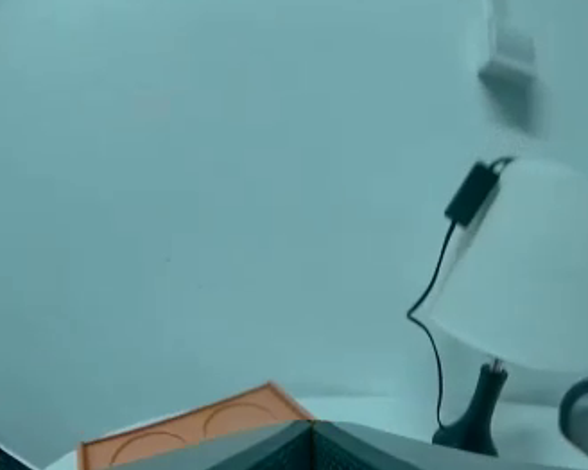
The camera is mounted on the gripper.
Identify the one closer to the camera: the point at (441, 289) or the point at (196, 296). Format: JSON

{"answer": "point at (441, 289)"}

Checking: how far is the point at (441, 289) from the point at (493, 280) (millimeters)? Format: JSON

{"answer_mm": 55}

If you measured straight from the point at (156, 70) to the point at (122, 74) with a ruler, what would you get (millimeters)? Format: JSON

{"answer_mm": 73}

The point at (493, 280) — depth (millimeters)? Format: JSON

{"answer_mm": 199}

